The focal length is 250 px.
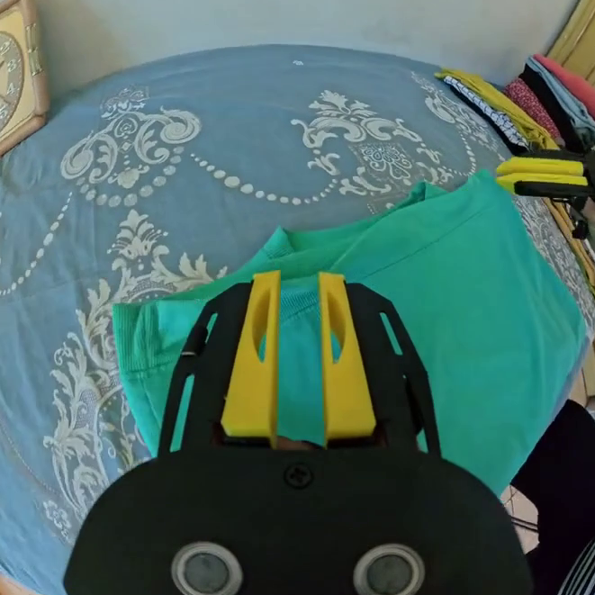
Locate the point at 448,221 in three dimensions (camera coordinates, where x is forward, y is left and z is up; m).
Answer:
(0.362, -0.251, 0.123)

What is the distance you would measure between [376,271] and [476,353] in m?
0.20

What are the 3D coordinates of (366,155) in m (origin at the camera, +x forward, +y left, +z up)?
(0.425, -0.133, 0.270)

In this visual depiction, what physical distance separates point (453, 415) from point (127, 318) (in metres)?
0.42

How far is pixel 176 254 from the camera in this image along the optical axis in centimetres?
30.9

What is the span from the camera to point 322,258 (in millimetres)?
306

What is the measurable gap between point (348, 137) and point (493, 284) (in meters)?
0.39

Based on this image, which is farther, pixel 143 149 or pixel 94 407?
pixel 143 149

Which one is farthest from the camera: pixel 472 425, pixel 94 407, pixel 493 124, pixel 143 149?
pixel 493 124

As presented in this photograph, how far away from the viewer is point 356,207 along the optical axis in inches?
14.88

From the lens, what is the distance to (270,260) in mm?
297

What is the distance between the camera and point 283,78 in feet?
1.54

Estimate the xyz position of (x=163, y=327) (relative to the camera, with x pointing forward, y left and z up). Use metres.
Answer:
(0.246, 0.142, -0.033)

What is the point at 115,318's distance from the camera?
23.5cm

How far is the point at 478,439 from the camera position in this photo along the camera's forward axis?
0.28 metres

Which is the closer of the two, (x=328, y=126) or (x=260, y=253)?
(x=260, y=253)

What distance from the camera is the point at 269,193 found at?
0.36 m

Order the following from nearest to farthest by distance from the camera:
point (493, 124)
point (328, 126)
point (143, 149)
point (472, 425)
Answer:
1. point (472, 425)
2. point (143, 149)
3. point (328, 126)
4. point (493, 124)

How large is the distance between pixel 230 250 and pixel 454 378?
1.150 ft

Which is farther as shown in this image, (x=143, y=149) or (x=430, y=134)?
(x=430, y=134)

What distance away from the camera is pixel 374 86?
529 mm

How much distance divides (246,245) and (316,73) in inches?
22.06
